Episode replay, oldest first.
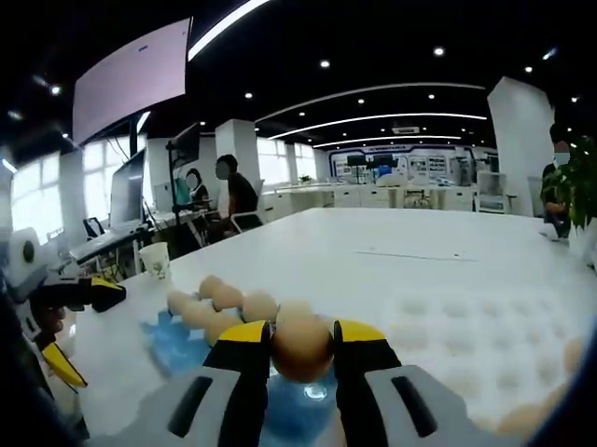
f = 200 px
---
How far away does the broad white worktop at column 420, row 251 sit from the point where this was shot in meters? 0.386 meters
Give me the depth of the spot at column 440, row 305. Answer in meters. 0.170 meters
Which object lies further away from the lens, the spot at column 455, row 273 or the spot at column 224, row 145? The spot at column 224, row 145
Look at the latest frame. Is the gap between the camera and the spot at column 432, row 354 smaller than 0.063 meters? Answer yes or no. No
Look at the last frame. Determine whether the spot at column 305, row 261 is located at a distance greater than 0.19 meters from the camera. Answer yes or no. Yes
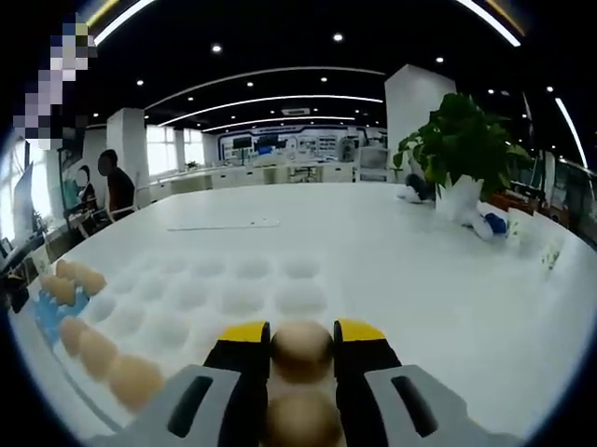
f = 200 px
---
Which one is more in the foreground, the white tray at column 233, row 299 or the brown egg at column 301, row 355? The brown egg
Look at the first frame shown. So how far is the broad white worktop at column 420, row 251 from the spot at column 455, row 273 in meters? 0.120 meters
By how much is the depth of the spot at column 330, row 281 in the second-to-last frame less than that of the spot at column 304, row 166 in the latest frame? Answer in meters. 2.454 meters
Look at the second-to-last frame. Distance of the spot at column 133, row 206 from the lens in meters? 0.438 meters
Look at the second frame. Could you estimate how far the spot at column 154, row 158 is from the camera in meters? 4.012 meters
